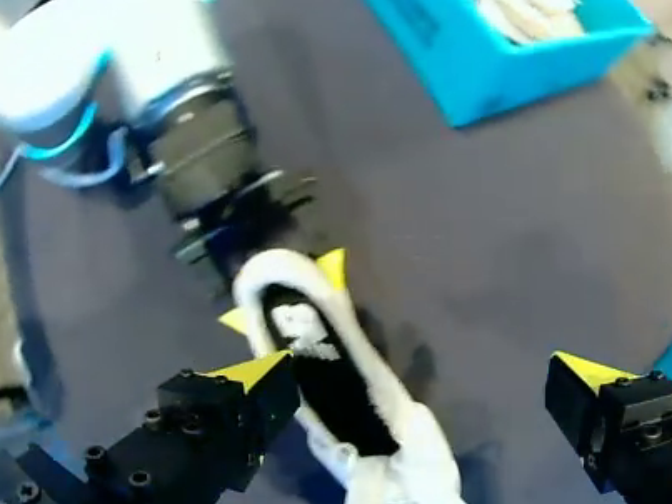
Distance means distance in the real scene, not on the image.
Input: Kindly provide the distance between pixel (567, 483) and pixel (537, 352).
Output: Estimated: 194mm.
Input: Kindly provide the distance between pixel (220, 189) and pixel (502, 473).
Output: Estimated: 388mm.
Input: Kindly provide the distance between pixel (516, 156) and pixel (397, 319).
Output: Estimated: 232mm.
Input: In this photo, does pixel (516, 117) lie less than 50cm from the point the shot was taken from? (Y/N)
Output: Y
